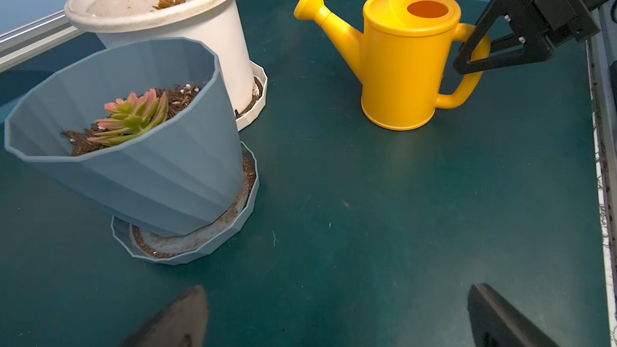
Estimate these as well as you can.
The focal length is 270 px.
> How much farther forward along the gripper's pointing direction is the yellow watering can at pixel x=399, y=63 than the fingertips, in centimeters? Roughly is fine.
21 centimeters.
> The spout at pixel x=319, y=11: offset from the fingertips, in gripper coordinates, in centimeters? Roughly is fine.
Left: 2 centimeters, up: 7 centimeters, forward: 26 centimeters.
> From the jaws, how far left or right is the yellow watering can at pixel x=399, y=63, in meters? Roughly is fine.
Right: 0.06 meters.
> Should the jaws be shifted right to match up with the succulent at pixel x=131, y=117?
No.
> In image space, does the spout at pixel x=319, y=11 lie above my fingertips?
Yes.
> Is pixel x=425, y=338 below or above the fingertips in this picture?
Below.
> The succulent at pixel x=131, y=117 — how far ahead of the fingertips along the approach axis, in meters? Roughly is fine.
0.12 meters.
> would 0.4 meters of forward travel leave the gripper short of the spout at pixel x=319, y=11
No.
